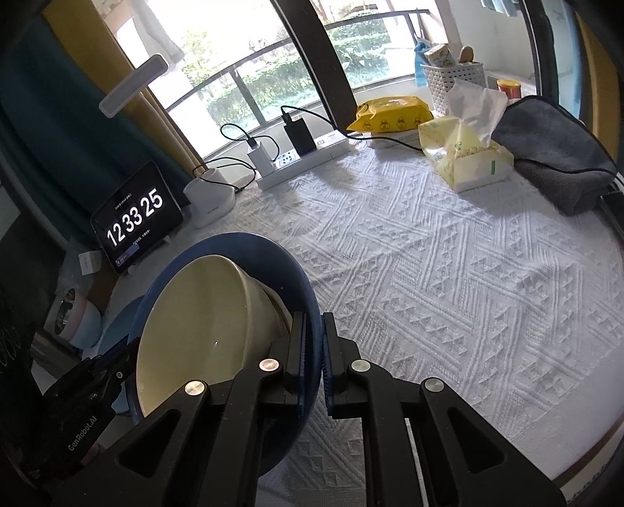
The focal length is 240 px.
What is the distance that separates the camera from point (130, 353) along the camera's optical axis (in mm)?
130

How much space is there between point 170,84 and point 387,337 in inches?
86.01

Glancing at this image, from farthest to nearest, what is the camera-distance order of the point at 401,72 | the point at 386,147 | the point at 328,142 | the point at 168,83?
the point at 401,72 → the point at 168,83 → the point at 328,142 → the point at 386,147

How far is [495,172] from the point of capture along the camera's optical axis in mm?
209

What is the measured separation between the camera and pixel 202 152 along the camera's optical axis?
183.9 centimetres

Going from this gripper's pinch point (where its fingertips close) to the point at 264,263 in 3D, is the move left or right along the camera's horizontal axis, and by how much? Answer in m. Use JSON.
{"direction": "left", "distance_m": 0.029}

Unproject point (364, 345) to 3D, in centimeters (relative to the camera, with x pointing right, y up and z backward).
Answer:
(4.6, -7.5, -18.5)

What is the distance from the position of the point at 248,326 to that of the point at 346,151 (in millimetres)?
392

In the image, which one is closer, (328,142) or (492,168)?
(492,168)

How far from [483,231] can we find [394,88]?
1.984 metres

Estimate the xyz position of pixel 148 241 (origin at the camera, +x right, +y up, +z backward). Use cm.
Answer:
(-37.3, 3.0, -46.8)

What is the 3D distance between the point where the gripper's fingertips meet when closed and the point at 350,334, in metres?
0.083

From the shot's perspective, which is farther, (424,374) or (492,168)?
(492,168)

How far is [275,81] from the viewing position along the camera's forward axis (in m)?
1.521

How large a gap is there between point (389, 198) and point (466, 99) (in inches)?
7.33

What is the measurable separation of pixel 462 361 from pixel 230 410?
0.542 feet

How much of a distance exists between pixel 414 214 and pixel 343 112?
382mm

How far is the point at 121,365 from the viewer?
11.9 cm

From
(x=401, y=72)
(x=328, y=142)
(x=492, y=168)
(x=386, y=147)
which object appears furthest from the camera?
(x=401, y=72)

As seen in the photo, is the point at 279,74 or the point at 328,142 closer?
the point at 328,142

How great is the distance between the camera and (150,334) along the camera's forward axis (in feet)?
0.434

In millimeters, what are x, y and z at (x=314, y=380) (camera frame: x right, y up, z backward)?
(2, -52, -90)

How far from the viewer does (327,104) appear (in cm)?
48.9

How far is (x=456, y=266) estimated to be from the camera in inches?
7.50

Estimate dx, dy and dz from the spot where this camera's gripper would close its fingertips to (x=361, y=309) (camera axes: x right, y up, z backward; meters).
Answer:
(0.047, -0.012, -0.079)

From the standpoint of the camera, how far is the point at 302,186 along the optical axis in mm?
393

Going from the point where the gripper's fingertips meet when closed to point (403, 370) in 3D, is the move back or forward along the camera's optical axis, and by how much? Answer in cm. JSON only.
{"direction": "forward", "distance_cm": 2.8}
